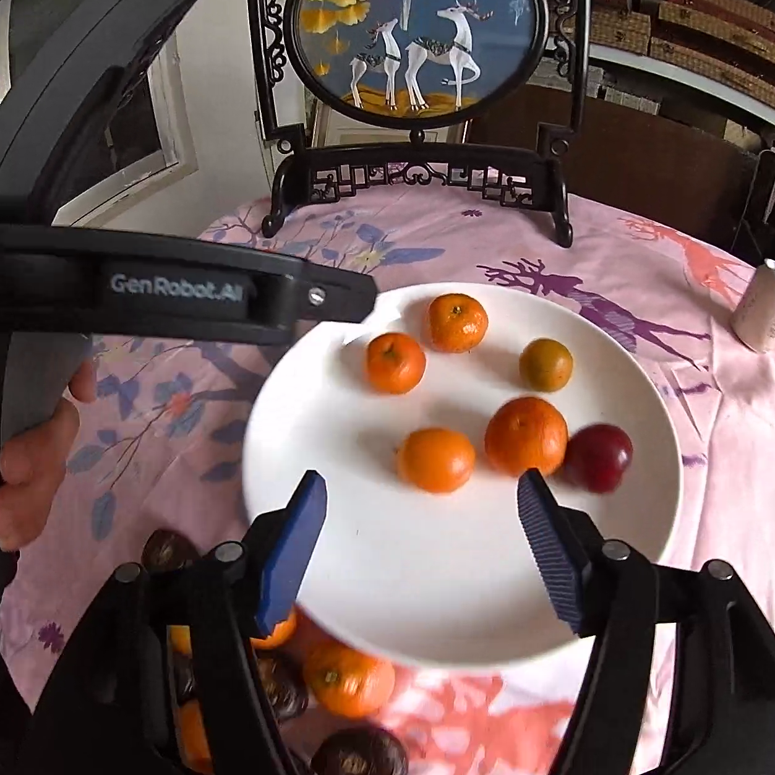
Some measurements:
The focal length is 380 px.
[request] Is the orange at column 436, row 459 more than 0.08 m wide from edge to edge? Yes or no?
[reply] no
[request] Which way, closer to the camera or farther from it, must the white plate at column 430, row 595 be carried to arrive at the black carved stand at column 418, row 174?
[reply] farther
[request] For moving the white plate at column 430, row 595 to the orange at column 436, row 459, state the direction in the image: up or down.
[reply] up
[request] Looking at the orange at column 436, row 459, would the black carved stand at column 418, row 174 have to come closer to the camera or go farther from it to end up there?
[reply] closer
